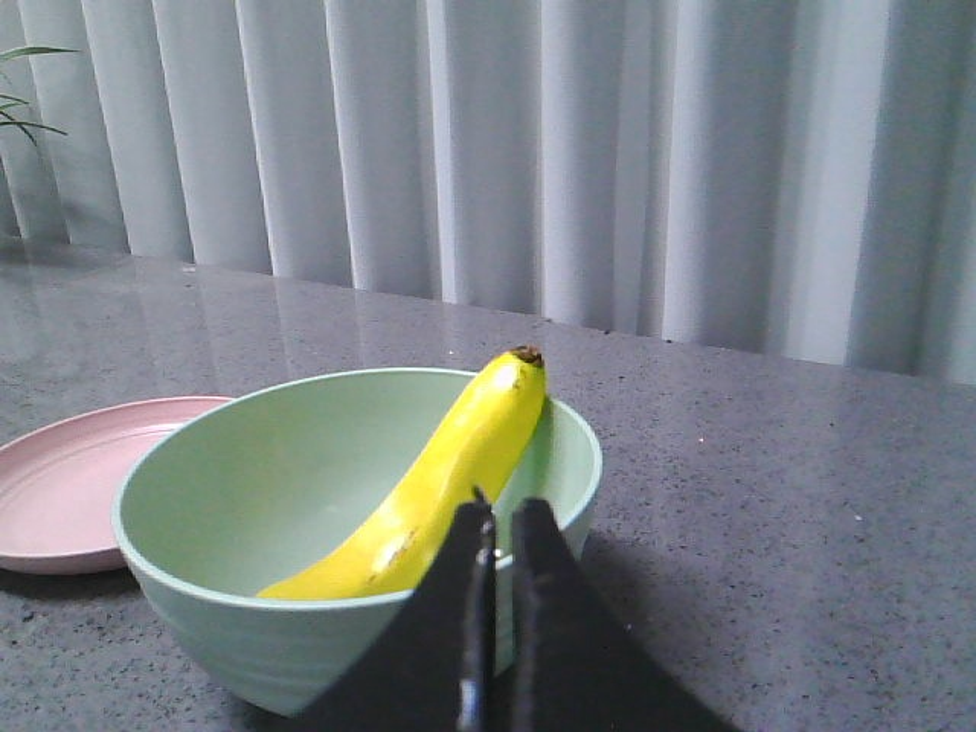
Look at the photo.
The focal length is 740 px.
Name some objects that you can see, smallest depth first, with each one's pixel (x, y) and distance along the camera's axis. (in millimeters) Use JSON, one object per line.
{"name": "yellow banana", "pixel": [482, 438], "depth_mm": 344}
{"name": "light green bowl", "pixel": [253, 490], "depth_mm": 376}
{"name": "pink plate", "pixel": [60, 482], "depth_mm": 490}
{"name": "green plant", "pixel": [9, 104], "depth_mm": 1216}

